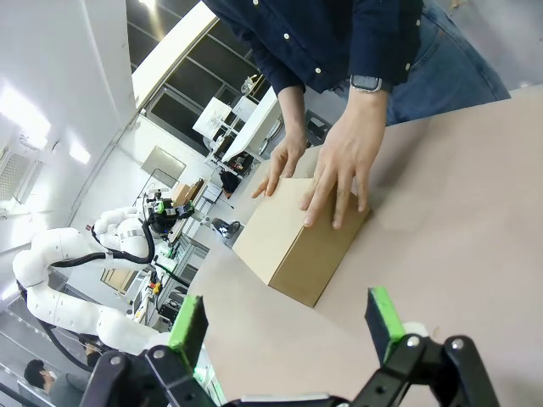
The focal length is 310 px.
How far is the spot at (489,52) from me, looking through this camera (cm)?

145.8 centimetres

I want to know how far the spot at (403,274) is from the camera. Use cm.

33.9 centimetres

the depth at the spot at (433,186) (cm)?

36.9 centimetres

